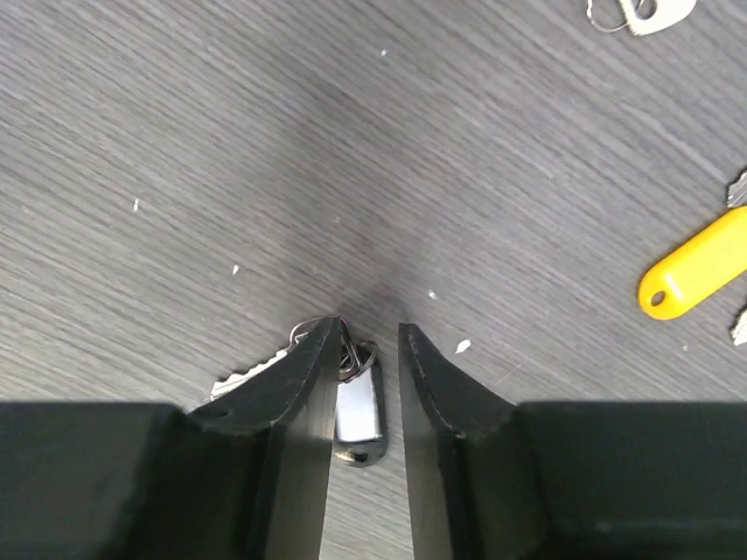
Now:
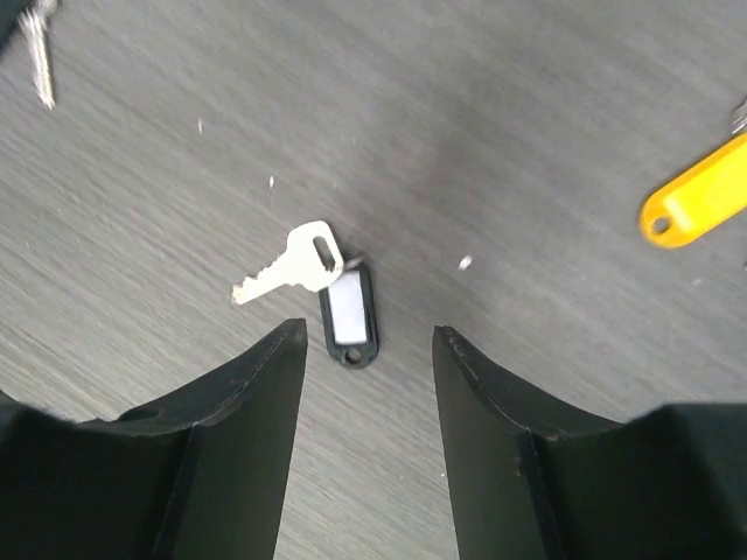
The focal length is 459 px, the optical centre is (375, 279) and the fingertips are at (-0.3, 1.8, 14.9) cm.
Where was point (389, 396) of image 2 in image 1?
[380, 485]
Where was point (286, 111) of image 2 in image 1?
[251, 186]
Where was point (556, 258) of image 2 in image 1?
[556, 334]
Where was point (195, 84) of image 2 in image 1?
[126, 153]
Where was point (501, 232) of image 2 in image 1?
[501, 311]
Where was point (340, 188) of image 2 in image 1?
[322, 274]
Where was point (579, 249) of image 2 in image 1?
[579, 324]
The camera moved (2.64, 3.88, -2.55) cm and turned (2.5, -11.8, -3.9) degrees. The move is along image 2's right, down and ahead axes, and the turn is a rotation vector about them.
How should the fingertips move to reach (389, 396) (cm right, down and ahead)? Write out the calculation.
In image 1: (380, 485)
Lens distortion: small
Corrected for the turn = (380, 485) rotated by (-2.5, 11.8, 3.9) degrees = (462, 517)
Disparity in y = 517 − 396 = 121 px
Pixels from centre = 517 − 279 = 238 px
Depth = (focal length × move down − pixels from centre × move ahead) / disparity = (459 × 3.88 − 238 × (-2.55)) / 121 = (1780.92 − (-606.9)) / 121 = 2387.82 / 121 = 19.7 cm
Right of the camera = (x − centre x) × depth / focal length = (389 − 375) × 19.7 / 459 = 0.6 cm
Down from the camera = (y − centre y) × depth / focal length = (396 − 279) × 19.7 / 459 = 5.0 cm
From the fingertips = (right, down, depth) − fingertips = (0.6, 5.0, 19.7) − (-0.3, 1.8, 14.9) = (0.9, 3.2, 4.8) cm
Between the fingers? no
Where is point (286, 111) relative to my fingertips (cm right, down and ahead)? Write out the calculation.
In image 1: (251, 186)
Lens distortion: small
Corrected for the turn = (251, 186) rotated by (-2.5, 11.8, 3.9) degrees = (355, 205)
Disparity in y = 205 − 111 = 94 px
Pixels from centre = 205 − 279 = -74 px
Depth = (focal length × move down − pixels from centre × move ahead) / disparity = (459 × 3.88 − (-74) × (-2.55)) / 94 = (1780.92 − 188.7) / 94 = 1592.22 / 94 = 16.9 cm
Right of the camera = (x − centre x) × depth / focal length = (286 − 375) × 16.9 / 459 = -3.3 cm
Down from the camera = (y − centre y) × depth / focal length = (111 − 279) × 16.9 / 459 = -6.2 cm
From the fingertips = (right, down, depth) − fingertips = (-3.3, -6.2, 16.9) − (-0.3, 1.8, 14.9) = (-3.0, -8.0, 2.0) cm
Between the fingers? no
